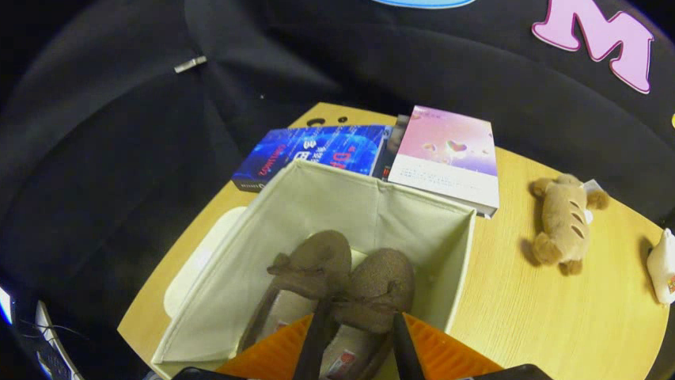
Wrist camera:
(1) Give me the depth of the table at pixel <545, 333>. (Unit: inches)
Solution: 8.8 in
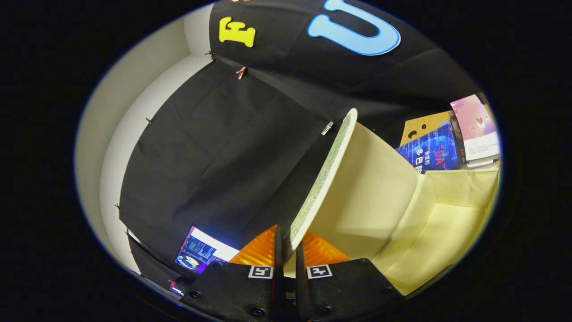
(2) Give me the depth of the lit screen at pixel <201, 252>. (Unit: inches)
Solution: 23.4 in
